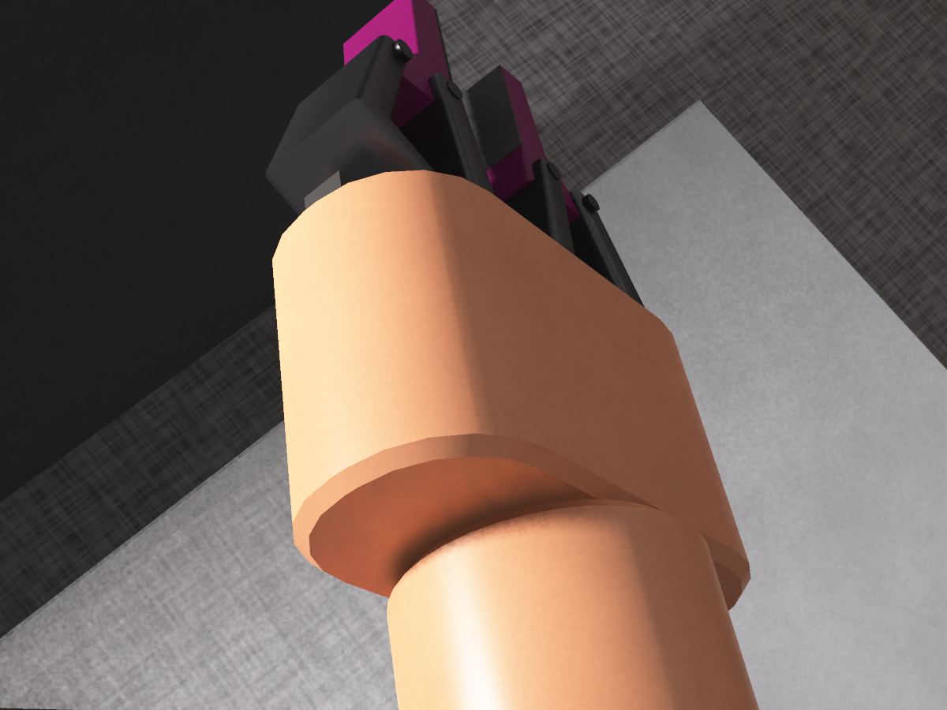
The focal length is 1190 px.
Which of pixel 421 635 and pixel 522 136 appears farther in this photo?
pixel 522 136

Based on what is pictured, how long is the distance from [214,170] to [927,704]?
0.611 m

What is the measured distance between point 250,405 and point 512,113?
107.3cm

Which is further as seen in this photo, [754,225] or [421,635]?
[754,225]

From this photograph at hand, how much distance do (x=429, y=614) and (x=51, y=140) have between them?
0.590 m

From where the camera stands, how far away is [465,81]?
1496 mm

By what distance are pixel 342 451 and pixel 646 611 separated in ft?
0.160

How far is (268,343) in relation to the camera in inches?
52.55

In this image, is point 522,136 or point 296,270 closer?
point 296,270

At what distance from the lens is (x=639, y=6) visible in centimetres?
159.1

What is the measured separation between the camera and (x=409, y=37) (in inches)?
9.90

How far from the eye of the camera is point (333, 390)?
177mm

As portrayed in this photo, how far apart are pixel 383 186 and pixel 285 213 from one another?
0.934 meters

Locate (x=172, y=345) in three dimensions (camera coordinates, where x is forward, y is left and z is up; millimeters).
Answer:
(1201, 304, 9)

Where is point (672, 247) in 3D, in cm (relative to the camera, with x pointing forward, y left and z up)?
(65.5, -11.0, 5.9)

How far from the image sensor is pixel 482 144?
275mm

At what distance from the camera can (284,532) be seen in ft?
1.835

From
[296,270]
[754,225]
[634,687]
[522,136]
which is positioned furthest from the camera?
[754,225]

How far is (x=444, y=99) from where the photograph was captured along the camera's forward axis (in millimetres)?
237

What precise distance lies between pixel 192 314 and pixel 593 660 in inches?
41.16

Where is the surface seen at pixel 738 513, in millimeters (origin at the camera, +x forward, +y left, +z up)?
(615, -137, -82)

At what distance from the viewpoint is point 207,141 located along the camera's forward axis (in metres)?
0.850

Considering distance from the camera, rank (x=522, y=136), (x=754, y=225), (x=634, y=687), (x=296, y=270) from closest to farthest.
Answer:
(x=634, y=687)
(x=296, y=270)
(x=522, y=136)
(x=754, y=225)
